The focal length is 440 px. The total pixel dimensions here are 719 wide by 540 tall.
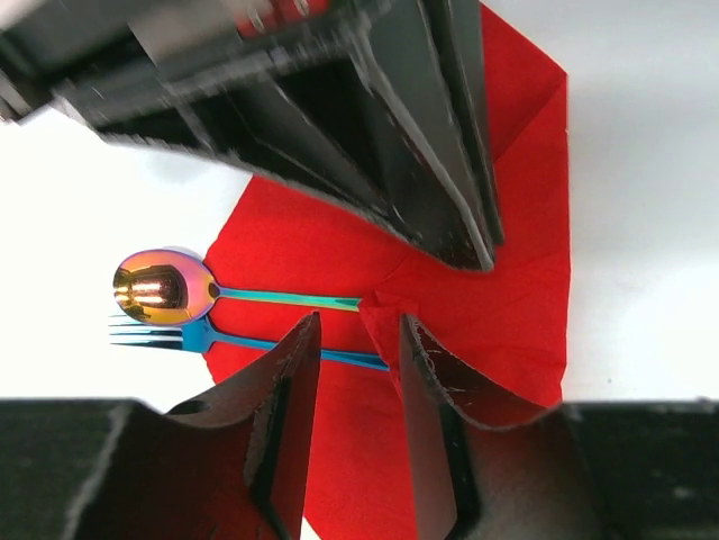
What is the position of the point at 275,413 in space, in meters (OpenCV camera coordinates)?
(-0.016, 0.026, 0.081)

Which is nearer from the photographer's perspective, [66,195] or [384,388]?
[384,388]

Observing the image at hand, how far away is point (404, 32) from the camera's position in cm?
8.6

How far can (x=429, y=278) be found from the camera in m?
0.167

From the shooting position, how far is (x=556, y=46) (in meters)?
0.142

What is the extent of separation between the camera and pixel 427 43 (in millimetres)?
94

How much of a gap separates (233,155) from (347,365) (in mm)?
102

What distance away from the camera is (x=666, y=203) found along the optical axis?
0.131m

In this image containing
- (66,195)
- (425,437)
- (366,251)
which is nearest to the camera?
(425,437)

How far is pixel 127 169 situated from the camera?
24.8 cm

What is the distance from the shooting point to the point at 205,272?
0.217 m

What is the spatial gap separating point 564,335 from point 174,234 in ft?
0.636

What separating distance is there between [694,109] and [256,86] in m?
0.124

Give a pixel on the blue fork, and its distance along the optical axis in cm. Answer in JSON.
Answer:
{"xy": [169, 333], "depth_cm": 22.8}

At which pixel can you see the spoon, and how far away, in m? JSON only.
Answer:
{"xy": [162, 287], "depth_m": 0.208}

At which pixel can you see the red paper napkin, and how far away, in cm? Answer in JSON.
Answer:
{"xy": [494, 293], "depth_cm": 15.6}

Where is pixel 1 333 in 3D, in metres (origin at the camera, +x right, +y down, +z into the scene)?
(-0.278, 0.046, 0.334)

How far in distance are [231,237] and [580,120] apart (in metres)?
0.156

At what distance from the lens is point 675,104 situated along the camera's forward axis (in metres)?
0.128

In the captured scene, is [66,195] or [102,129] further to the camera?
[66,195]
